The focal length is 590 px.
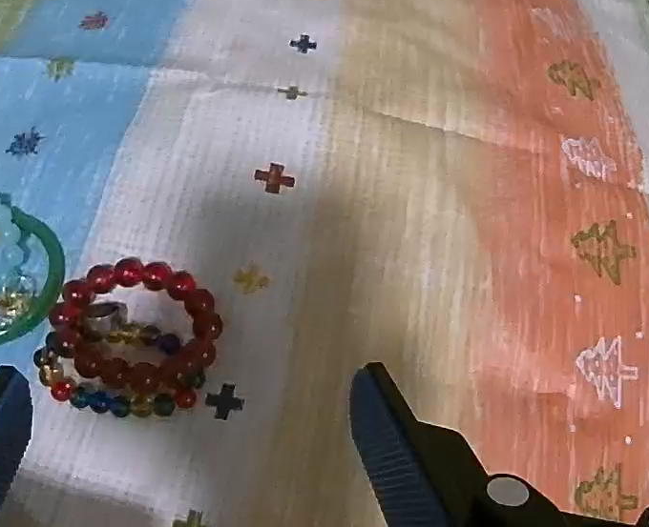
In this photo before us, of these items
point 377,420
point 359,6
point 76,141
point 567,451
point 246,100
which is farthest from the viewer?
point 359,6

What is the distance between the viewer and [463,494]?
0.273ft

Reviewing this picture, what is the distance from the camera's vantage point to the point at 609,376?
274 mm

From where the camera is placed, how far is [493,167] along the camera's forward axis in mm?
323

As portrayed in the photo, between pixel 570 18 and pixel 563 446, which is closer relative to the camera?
pixel 563 446

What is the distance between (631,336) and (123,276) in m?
0.264

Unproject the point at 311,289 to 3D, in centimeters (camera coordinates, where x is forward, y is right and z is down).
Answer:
(27.1, -0.6, 1.2)

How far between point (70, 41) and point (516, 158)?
28.9 centimetres

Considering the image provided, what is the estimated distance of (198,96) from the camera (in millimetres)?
320

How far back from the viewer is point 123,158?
0.960 ft

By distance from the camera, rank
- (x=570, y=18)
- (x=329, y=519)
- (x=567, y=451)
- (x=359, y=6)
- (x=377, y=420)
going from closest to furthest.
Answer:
1. (x=377, y=420)
2. (x=329, y=519)
3. (x=567, y=451)
4. (x=359, y=6)
5. (x=570, y=18)

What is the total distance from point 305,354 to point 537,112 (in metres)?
0.221

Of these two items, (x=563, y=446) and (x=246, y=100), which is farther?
(x=246, y=100)

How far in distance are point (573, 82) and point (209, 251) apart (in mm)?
281

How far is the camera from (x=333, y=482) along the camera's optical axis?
0.231 metres

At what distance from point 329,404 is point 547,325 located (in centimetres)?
12.0

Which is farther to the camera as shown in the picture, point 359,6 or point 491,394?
point 359,6

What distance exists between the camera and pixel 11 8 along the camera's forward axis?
34.8cm

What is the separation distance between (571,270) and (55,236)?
0.269 m

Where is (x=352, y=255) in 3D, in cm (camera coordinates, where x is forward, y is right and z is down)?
(28.3, 1.4, -0.4)

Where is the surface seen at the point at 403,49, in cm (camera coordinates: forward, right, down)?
(36.3, 5.5, -13.7)

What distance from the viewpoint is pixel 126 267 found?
10.28 inches

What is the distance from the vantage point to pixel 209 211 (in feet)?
0.932
